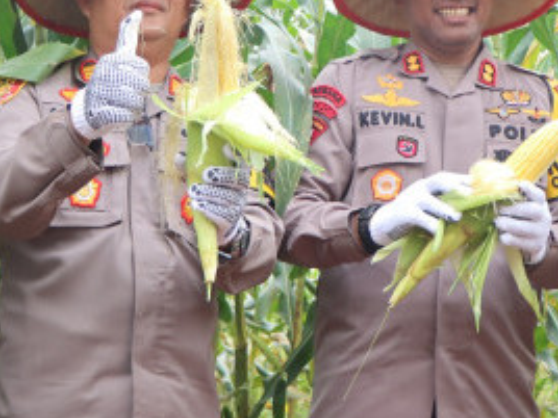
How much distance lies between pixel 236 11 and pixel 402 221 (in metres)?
0.75

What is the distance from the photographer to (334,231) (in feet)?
9.05

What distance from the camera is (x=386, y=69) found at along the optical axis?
10.2 ft

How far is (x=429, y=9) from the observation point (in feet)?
9.81

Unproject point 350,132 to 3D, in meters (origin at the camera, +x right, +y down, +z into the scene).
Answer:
(0.20, -0.21, 3.05)

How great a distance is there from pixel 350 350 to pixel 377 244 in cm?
36

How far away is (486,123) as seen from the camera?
9.84 ft

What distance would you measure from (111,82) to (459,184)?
2.57ft

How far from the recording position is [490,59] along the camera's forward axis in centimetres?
310

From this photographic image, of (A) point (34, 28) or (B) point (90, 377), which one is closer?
(B) point (90, 377)

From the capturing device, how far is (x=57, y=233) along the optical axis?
2752mm

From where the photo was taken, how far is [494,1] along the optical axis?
10.8 feet

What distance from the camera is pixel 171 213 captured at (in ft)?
9.11

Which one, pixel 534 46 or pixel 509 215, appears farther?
pixel 534 46

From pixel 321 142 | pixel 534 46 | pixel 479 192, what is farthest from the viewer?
pixel 534 46

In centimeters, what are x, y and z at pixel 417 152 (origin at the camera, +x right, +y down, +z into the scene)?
(37, -15, 298)

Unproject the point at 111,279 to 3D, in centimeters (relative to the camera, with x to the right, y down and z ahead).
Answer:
(-39, 17, 272)

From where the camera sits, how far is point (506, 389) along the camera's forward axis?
2908 mm

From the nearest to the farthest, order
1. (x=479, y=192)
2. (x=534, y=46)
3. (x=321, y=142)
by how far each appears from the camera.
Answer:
(x=479, y=192) → (x=321, y=142) → (x=534, y=46)

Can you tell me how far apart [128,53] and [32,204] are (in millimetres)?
399

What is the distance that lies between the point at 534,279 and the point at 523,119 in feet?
1.58

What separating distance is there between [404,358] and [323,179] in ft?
1.69
